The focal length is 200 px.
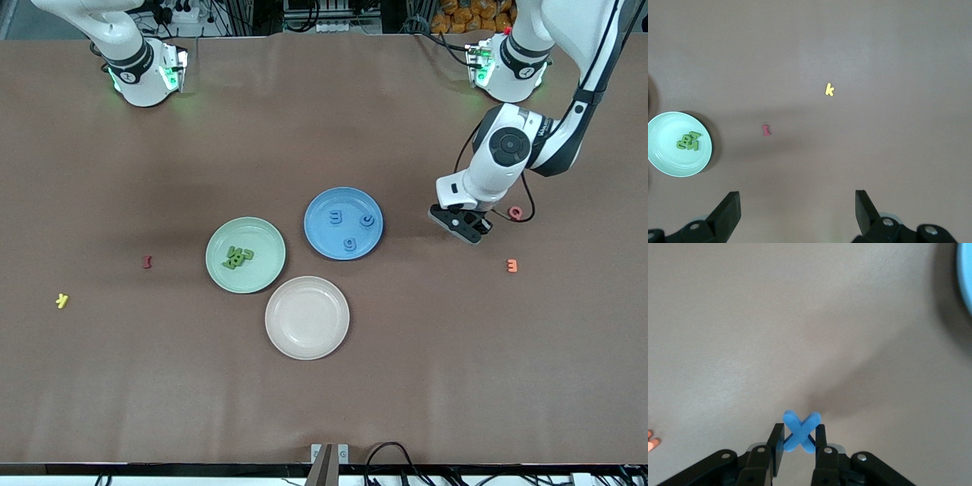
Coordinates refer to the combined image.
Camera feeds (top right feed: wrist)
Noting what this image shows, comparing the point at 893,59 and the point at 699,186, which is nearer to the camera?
the point at 893,59

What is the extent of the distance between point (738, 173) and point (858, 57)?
0.503m

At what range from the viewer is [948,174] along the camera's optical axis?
0.620 metres

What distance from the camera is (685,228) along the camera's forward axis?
102mm

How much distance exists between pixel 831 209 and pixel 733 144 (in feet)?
1.238

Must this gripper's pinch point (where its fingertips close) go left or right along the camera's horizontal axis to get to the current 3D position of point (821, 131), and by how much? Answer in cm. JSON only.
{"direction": "right", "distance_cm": 4.3}

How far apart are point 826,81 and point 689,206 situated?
0.594 metres

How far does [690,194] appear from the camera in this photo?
0.625 meters

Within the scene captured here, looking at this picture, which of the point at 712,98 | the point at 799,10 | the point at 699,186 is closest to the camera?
the point at 799,10

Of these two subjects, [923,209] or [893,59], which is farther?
[923,209]

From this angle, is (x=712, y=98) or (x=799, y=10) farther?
(x=712, y=98)

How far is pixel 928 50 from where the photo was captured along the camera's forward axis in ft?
1.796

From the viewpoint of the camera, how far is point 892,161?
0.609m

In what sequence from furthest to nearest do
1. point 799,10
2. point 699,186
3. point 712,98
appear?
point 699,186, point 712,98, point 799,10

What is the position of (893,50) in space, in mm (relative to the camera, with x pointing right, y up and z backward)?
(231, 203, -547)

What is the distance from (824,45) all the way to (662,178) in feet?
2.116

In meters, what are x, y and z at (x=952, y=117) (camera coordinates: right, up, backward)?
(0.426, 0.016, -0.584)

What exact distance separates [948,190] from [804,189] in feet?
1.532

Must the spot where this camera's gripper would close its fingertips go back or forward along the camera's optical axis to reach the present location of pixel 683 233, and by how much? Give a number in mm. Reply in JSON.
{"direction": "back", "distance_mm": 66}

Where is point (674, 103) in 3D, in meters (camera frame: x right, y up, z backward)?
(-0.402, 0.055, -0.570)

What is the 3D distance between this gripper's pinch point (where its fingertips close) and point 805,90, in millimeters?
431

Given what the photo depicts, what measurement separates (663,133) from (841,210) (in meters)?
0.603

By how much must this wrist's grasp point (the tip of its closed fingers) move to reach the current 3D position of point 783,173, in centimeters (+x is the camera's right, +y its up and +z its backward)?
(-7.4, -10.0, -45.0)

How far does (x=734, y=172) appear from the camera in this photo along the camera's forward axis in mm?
612

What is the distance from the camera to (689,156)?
59.2cm

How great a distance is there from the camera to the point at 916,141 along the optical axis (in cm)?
59.7

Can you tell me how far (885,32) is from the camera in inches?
21.18
